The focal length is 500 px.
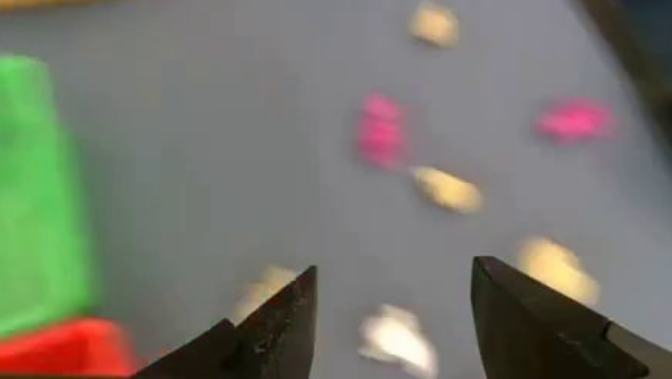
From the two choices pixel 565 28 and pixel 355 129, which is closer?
pixel 355 129

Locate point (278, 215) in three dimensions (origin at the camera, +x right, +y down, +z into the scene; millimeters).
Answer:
(-29, 13, 251)

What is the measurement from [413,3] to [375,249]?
14.9 centimetres

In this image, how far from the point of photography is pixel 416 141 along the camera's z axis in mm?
266

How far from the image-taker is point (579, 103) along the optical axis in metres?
0.277

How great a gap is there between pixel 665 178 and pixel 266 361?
0.277 m

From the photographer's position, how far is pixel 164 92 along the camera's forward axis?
26.9 cm

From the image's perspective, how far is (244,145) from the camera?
262mm

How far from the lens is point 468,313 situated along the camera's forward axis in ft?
0.788

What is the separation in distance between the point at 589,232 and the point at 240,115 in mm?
193

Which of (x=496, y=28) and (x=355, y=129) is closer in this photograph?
(x=355, y=129)

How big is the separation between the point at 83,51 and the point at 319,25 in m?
0.132

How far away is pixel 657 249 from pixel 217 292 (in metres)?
0.224

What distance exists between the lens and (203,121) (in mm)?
265

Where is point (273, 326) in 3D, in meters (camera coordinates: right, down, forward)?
(-0.009, 0.020, 0.072)

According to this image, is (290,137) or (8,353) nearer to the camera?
(8,353)

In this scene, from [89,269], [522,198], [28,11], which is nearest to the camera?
[89,269]

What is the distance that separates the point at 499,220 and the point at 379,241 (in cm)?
6.3

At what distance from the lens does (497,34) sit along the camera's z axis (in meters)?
0.289

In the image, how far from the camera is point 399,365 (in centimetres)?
23.1

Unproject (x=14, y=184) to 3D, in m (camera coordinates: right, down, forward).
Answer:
(-0.162, -0.002, 0.248)

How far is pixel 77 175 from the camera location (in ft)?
0.831

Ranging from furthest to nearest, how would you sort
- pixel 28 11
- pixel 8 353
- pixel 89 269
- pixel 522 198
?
pixel 28 11, pixel 522 198, pixel 89 269, pixel 8 353
